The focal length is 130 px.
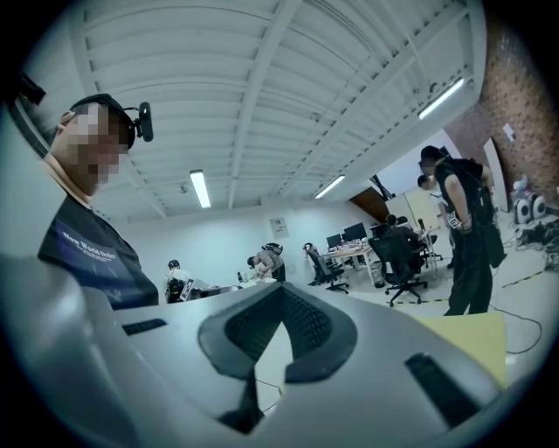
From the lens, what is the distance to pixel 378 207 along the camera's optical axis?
4909 mm

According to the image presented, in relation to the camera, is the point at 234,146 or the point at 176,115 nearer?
the point at 176,115

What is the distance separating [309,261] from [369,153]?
3258 millimetres

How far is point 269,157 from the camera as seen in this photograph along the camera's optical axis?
89.74 inches

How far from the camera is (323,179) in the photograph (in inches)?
143.41

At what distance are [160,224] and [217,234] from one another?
59.03 inches

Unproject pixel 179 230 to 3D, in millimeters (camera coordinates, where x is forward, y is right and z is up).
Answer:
(2751, -2469, -244)

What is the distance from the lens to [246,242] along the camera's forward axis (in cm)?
326.7

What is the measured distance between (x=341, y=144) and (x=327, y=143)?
56.5 centimetres

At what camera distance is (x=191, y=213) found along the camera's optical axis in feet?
9.790

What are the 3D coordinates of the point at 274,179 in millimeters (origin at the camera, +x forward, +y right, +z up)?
(3083, -149, 977)

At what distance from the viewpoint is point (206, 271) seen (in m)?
2.715

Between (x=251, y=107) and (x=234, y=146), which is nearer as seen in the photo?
(x=251, y=107)

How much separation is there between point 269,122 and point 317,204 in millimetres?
3317

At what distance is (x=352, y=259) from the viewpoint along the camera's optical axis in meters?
3.402

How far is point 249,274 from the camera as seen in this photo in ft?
9.602

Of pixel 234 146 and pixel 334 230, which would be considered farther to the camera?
pixel 334 230
